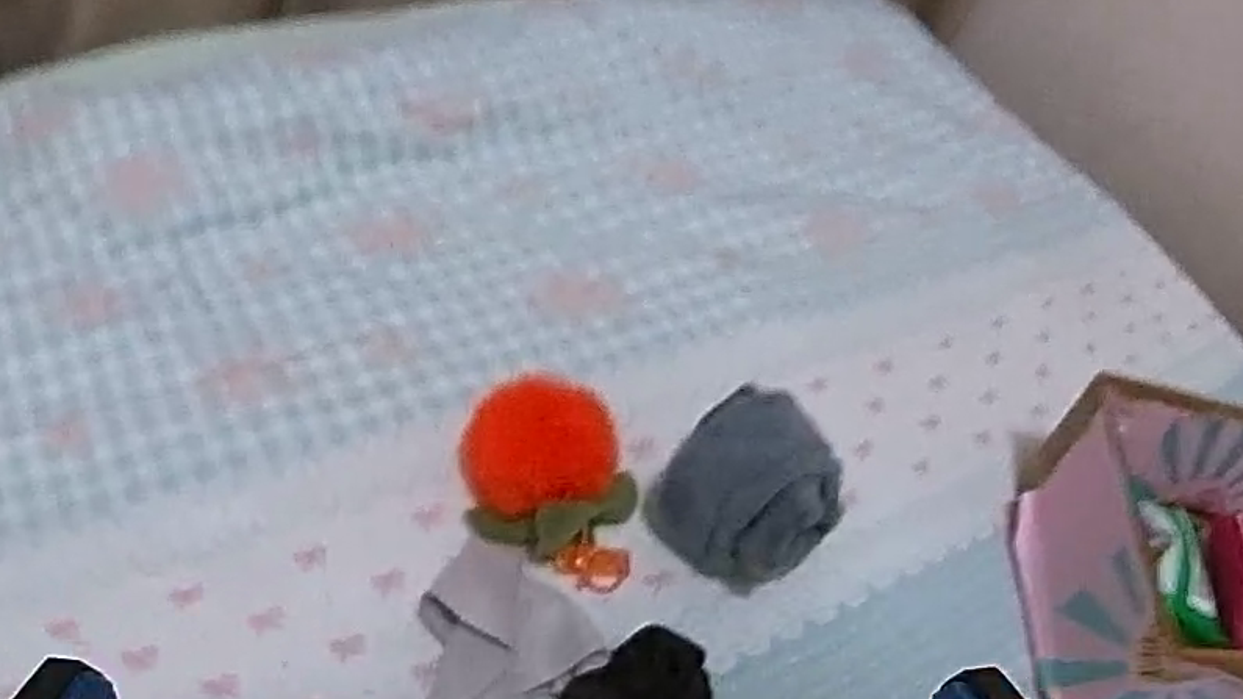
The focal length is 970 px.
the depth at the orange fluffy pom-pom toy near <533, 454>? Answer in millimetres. That's 448 millimetres.
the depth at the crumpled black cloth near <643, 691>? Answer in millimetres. That's 403 millimetres.
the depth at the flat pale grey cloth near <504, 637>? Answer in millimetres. That's 428 millimetres.
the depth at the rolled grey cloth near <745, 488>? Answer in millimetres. That's 441 millimetres.
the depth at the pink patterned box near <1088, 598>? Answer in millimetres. That's 435 millimetres.
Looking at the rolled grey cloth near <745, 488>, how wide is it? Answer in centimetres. It's about 9.4 centimetres across.
